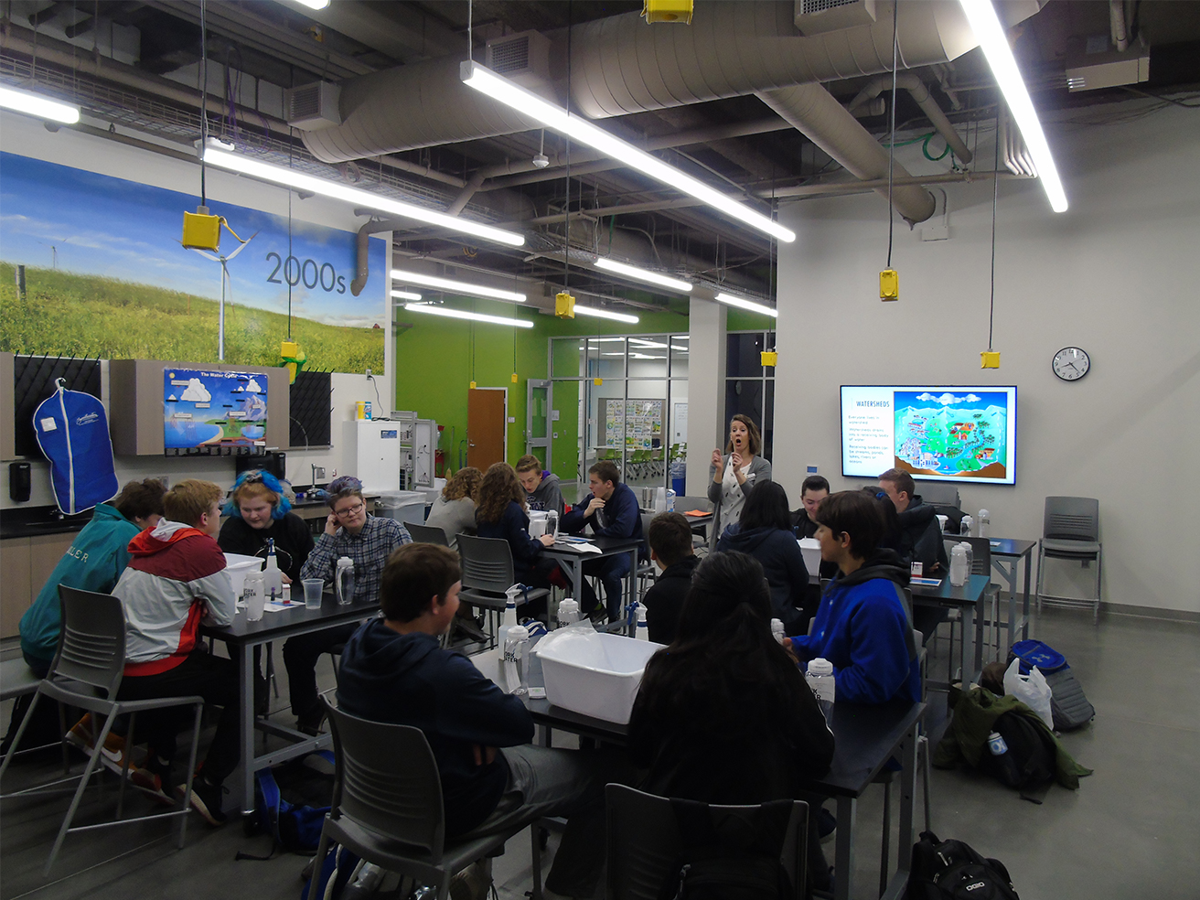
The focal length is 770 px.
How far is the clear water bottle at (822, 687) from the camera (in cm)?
216.8
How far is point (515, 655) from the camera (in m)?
2.43
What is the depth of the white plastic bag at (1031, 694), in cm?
370.9
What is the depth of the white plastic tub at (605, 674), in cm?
219.1
